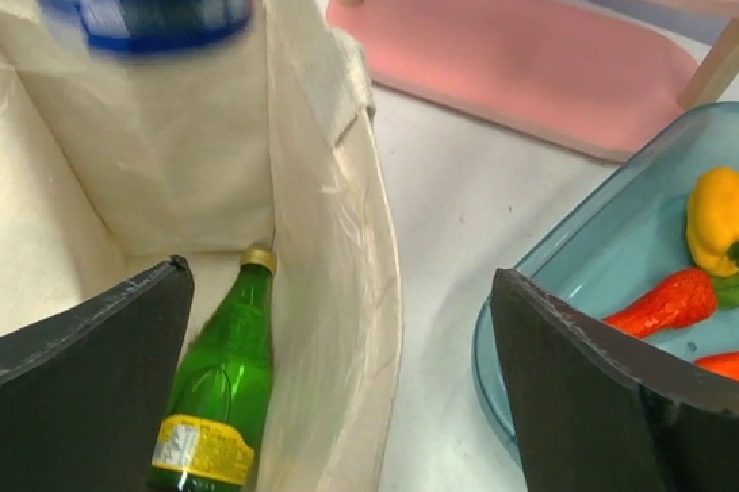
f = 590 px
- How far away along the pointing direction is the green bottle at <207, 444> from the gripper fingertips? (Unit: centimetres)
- 3.3cm
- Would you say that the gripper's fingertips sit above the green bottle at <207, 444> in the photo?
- yes
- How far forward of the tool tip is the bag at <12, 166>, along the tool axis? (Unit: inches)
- 3.6in
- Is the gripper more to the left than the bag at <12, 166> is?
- no
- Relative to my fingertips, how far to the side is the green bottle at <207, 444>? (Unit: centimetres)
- left 8.7cm
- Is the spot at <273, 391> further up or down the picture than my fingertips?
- down
